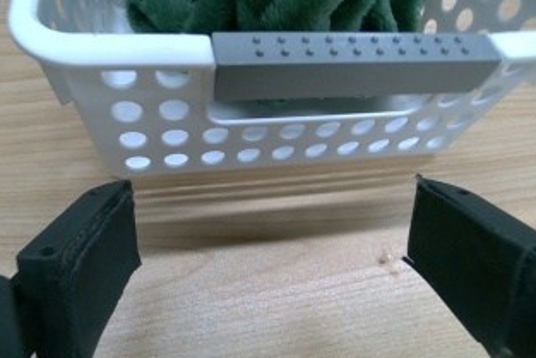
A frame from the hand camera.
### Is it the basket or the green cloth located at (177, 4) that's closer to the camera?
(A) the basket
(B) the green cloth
(A) the basket

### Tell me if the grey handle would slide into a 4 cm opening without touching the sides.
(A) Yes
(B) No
(A) Yes

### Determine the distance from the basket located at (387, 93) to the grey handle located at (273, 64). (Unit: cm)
4 cm.

